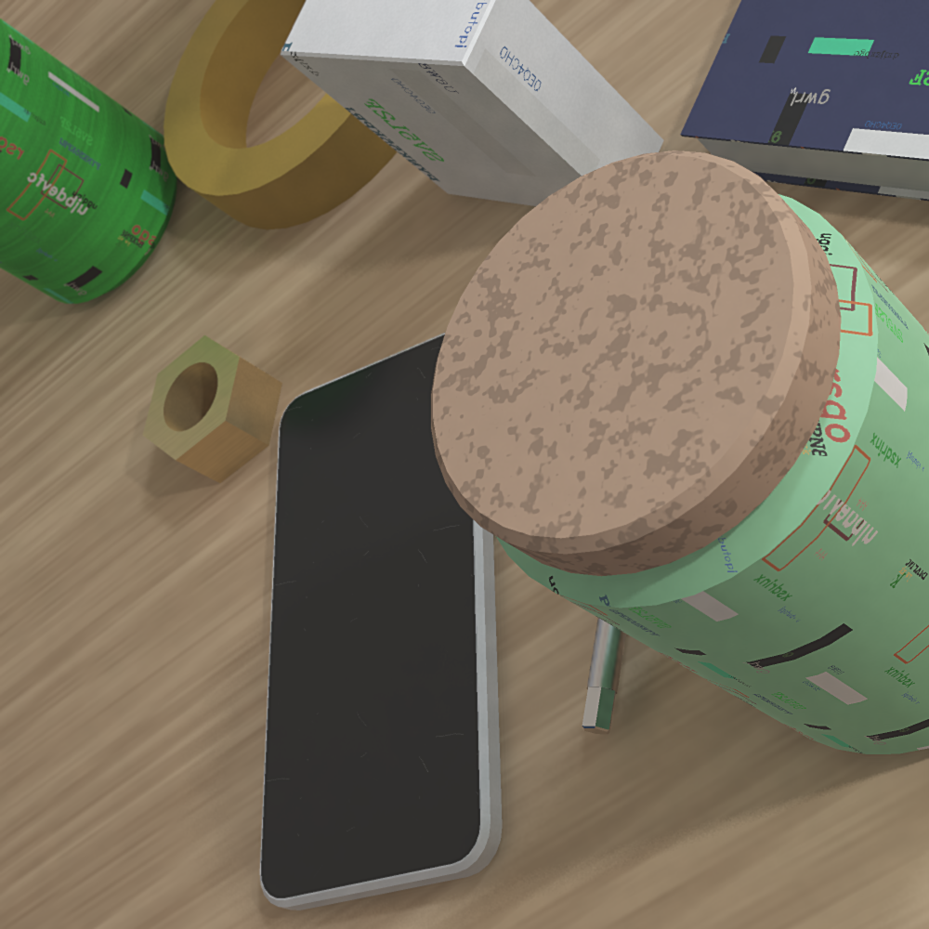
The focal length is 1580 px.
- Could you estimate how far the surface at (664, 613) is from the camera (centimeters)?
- About 26.5 centimetres
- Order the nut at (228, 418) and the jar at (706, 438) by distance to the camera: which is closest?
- The jar
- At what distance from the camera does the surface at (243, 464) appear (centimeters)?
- About 50.9 centimetres
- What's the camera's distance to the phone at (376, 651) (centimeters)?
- About 43.2 centimetres
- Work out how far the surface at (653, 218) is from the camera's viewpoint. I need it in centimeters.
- About 26.7 centimetres
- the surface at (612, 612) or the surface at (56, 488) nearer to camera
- The surface at (612, 612)
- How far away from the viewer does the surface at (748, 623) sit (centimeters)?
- About 26.9 centimetres
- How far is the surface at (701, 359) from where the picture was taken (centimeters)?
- About 24.9 centimetres
